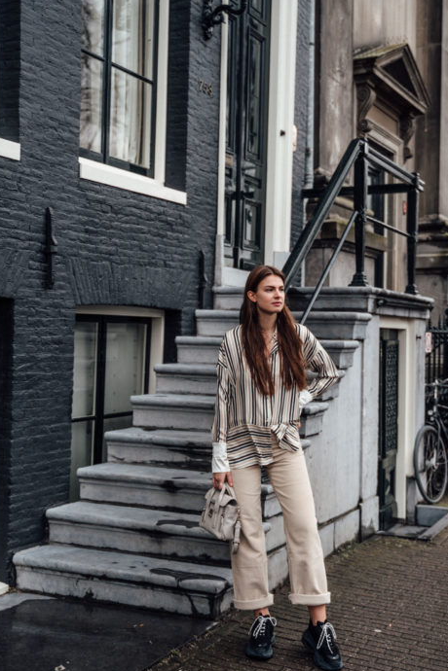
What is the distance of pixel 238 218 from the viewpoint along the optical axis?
8.87 meters

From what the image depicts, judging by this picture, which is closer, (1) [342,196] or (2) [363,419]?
(2) [363,419]

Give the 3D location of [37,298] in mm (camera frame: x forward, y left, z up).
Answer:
(5937, 1273, 255)

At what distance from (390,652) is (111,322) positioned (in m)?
3.57

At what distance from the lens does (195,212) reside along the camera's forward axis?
7771 mm

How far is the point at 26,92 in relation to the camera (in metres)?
5.89

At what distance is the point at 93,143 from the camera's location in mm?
6939

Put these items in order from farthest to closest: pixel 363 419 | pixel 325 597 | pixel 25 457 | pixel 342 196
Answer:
pixel 342 196
pixel 363 419
pixel 25 457
pixel 325 597

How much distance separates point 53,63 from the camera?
6124 millimetres

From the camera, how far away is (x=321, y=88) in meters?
11.2

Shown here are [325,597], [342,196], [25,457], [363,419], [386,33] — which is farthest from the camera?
[386,33]

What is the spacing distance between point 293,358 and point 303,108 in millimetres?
5953

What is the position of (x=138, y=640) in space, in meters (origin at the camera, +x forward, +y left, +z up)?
(4.68, 0.47, -1.67)

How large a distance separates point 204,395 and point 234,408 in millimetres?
2259

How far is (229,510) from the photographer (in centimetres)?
444

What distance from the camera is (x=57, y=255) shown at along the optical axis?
6097 mm

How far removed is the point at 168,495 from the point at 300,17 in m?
6.17

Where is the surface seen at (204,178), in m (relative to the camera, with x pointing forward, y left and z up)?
(7.93, 0.18, 1.43)

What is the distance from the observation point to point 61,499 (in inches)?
242

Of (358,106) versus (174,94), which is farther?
(358,106)

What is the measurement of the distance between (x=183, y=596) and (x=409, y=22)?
12.5 metres

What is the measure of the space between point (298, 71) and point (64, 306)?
16.0 feet
